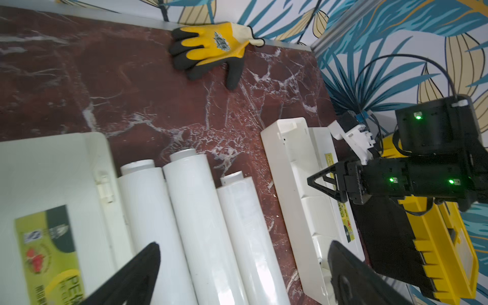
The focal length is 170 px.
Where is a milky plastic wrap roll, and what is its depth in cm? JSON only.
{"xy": [211, 257], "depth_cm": 23.4}
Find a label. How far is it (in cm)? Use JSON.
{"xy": [44, 236], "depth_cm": 14.1}
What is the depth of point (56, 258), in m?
0.142
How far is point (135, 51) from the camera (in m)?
0.300
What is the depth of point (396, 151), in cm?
38.8
